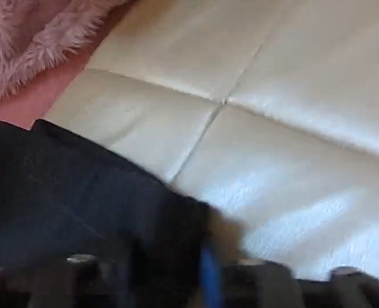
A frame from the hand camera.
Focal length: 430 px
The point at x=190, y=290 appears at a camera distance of 0.153 m.
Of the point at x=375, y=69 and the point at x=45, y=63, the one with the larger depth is the point at x=45, y=63.
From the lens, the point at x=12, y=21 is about 0.297 m away.
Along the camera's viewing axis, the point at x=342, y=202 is 0.160 m out.
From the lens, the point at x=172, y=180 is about 0.210 m away.
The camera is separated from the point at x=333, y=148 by 0.172 m.
